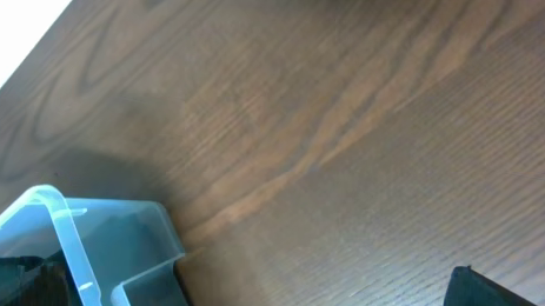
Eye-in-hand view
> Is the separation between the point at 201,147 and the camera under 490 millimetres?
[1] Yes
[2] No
1
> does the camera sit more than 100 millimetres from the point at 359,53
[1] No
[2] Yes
2
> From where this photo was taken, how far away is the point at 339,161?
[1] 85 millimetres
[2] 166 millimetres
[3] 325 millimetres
3
